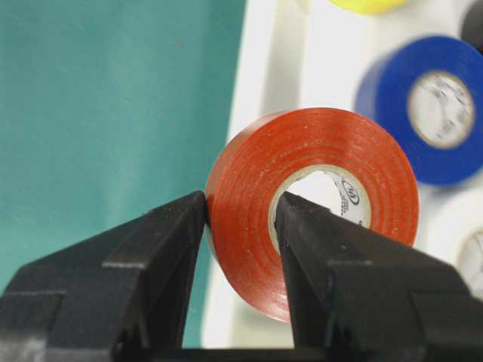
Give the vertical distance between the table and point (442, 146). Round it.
Its height is 2 cm.
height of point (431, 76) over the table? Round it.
Its height is 2 cm.
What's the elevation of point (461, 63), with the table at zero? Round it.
It's 2 cm up.
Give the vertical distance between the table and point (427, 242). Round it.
It's 2 cm up.
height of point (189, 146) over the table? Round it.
Its height is 0 cm.
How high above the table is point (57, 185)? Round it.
It's 0 cm up.
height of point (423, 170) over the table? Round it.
Its height is 2 cm.
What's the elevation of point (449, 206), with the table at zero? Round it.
It's 2 cm up.
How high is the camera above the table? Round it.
The camera is at 22 cm.
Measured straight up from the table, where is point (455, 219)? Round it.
Its height is 2 cm.
